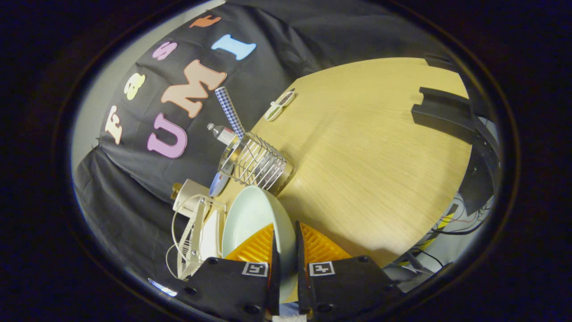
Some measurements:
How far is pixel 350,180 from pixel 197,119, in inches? About 37.1 inches
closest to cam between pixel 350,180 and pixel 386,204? Pixel 386,204
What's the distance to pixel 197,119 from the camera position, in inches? About 28.8 inches
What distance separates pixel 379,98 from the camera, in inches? About 6.7 inches
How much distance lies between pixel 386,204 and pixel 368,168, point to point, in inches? About 1.9 inches
